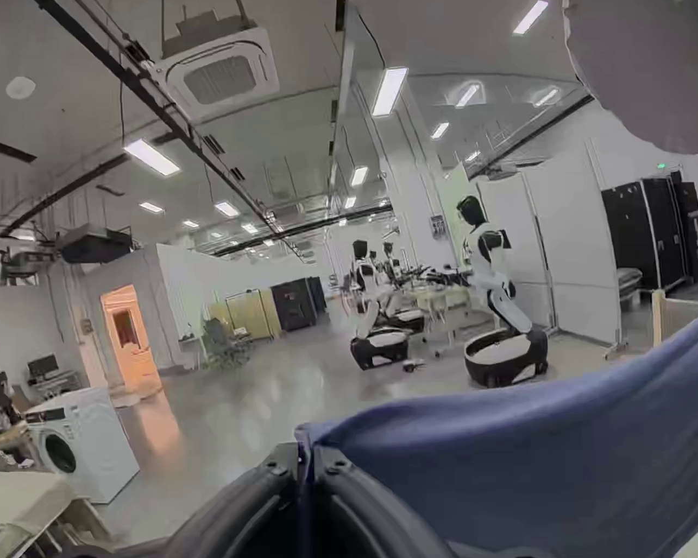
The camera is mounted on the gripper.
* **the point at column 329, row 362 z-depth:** 4.5 m.
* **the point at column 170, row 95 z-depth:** 2.3 m.
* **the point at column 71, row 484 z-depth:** 0.9 m.
